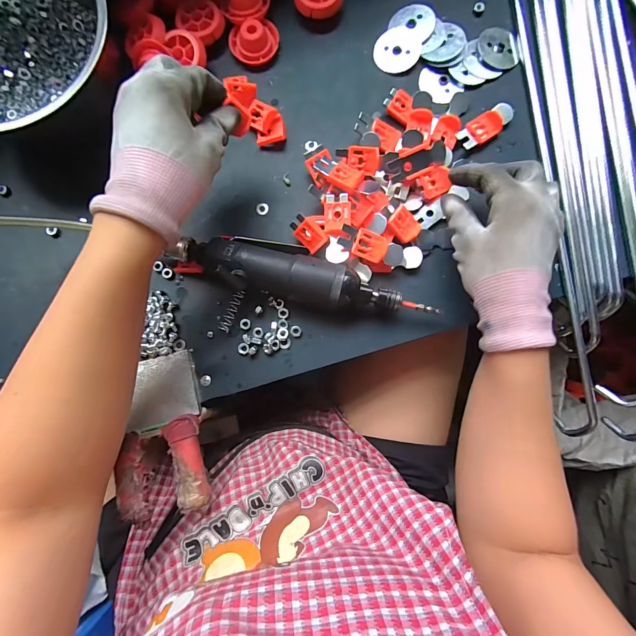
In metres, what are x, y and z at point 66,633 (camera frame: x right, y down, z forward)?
(-0.150, 0.189, 0.200)

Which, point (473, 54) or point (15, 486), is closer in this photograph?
point (15, 486)

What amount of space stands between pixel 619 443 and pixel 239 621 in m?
0.549

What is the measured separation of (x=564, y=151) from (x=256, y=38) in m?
0.326

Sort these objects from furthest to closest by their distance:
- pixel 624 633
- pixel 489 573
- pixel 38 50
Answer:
1. pixel 38 50
2. pixel 489 573
3. pixel 624 633

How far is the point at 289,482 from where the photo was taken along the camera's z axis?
0.299 m

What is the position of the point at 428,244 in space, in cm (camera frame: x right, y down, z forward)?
(10.7, -7.1, 32.5)

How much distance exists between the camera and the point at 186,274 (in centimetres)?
33.3

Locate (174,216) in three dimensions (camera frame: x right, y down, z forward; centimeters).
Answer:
(-9.7, -6.8, 22.6)

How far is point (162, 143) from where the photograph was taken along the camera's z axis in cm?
21.3

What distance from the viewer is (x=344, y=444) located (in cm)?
37.4

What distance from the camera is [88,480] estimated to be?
24.2 centimetres

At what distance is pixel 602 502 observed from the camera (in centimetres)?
50.4

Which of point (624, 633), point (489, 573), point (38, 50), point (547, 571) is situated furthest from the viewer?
point (38, 50)

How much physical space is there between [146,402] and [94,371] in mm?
81

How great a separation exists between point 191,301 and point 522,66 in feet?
1.356

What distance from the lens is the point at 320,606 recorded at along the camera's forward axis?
195 millimetres

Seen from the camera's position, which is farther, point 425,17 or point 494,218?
point 425,17

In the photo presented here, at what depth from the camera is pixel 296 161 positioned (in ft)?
1.117

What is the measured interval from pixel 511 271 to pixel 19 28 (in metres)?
0.506

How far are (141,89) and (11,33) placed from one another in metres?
0.259

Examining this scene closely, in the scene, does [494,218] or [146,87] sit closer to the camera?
[146,87]

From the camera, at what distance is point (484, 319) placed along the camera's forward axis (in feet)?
0.854
